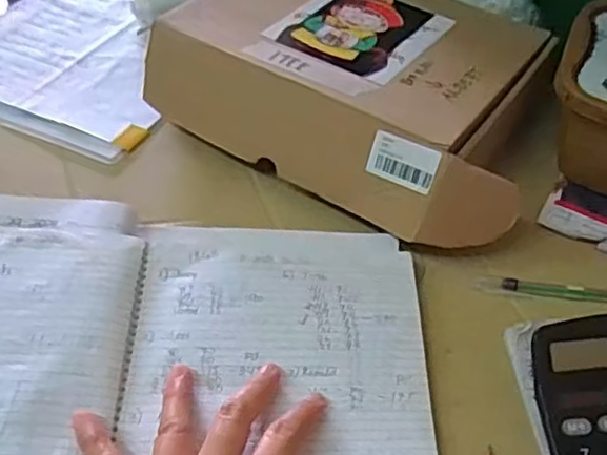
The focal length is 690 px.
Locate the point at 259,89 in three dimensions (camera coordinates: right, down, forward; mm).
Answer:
(-30, -100, 521)

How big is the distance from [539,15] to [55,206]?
44.5cm

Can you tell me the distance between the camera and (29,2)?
0.721 metres

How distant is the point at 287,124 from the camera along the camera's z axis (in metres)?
0.517

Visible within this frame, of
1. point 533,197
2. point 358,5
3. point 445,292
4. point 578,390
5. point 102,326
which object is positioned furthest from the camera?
point 358,5

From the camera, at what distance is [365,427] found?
15.31 inches

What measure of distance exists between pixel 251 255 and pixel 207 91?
0.478 ft

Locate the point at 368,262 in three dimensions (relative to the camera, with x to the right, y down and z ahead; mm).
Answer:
(46, 24, 475)

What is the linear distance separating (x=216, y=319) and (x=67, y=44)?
1.190 ft

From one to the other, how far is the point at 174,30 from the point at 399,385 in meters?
0.317

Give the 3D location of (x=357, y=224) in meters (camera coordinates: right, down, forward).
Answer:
(0.041, -0.002, 0.507)

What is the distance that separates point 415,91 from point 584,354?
0.226 m

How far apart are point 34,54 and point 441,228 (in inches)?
16.21

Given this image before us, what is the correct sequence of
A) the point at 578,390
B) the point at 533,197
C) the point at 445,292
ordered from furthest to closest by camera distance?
the point at 533,197 → the point at 445,292 → the point at 578,390

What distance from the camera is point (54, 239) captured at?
46.1 centimetres

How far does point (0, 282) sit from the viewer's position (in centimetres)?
43.3

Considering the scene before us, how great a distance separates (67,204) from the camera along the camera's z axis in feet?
1.616

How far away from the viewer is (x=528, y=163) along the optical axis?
22.11 inches

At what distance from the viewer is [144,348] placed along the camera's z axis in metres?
0.421

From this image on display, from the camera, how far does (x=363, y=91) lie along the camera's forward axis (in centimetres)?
50.1

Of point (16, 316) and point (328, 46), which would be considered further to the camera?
point (328, 46)

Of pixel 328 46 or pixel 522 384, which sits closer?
pixel 522 384

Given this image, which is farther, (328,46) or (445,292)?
(328,46)
